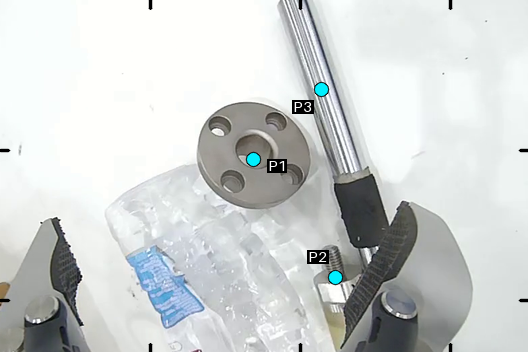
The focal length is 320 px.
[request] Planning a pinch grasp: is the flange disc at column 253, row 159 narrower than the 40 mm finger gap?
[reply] no
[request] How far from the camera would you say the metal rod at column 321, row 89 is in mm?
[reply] 146 mm
